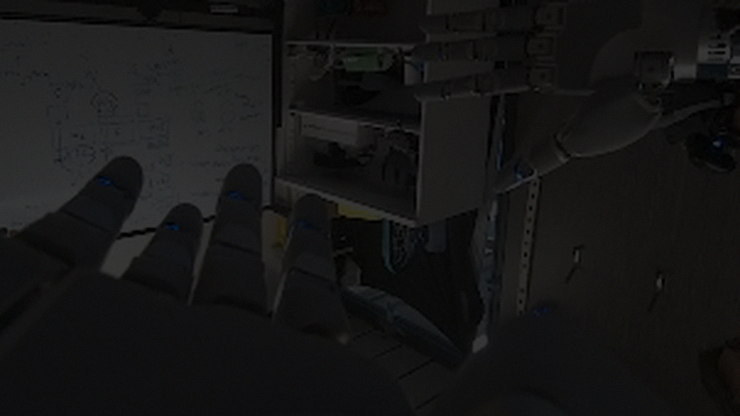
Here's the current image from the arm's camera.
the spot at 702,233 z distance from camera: 1.85 meters
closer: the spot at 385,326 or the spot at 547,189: the spot at 547,189
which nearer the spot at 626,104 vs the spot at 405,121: the spot at 626,104
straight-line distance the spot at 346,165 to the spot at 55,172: 1.20 meters
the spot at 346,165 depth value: 2.53 meters
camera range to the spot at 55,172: 1.84 meters
